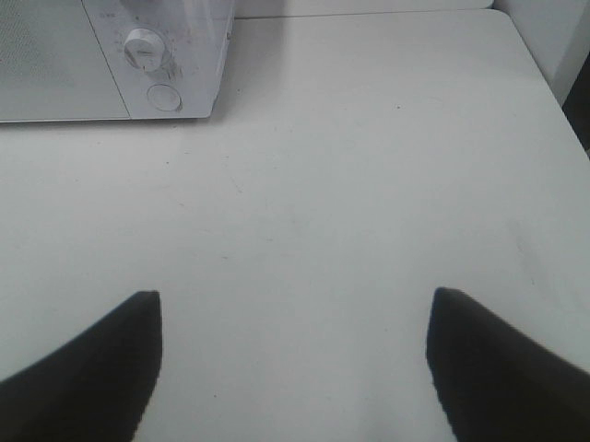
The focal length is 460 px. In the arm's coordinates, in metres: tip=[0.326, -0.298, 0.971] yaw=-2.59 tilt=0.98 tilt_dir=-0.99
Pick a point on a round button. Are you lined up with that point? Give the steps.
Round button: at (162, 96)
Going straight down, the gripper lands: below the image
Gap right in the image ≈ -0.147 m
Gap up in the image ≈ 0.344 m
Image right, in the arm's axes = (cos(yaw), sin(yaw)) = (cos(-2.59), sin(-2.59)) = (-0.852, -0.524)
Image up, in the arm's axes = (-sin(yaw), cos(yaw)) = (0.524, -0.852)
Move = gap right · image right + gap up · image up = -0.147 · (-0.852, -0.524) + 0.344 · (0.524, -0.852) = (0.305, -0.216) m
New position = tip + move = (0.326, -0.298) + (0.305, -0.216) = (0.631, -0.514) m
Length of the move = √(0.305² + (-0.216)²) = 0.374 m
Lined up (within 0.02 m)? 0.374 ≥ 0.02, so no
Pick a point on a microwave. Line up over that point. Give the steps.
Microwave: at (80, 59)
Going straight down, the gripper lands: below the image
Gap right in the image ≈ -0.218 m
Gap up in the image ≈ 0.349 m
Image right, in the arm's axes = (cos(yaw), sin(yaw)) = (cos(-2.59), sin(-2.59)) = (-0.852, -0.524)
Image up, in the arm's axes = (-sin(yaw), cos(yaw)) = (0.524, -0.852)
Move = gap right · image right + gap up · image up = -0.218 · (-0.852, -0.524) + 0.349 · (0.524, -0.852) = (0.369, -0.183) m
New position = tip + move = (0.326, -0.298) + (0.369, -0.183) = (0.695, -0.481) m
Length of the move = √(0.369² + (-0.183)²) = 0.412 m
Lined up before the move (within 0.02 m)? 0.412 ≥ 0.02, so no
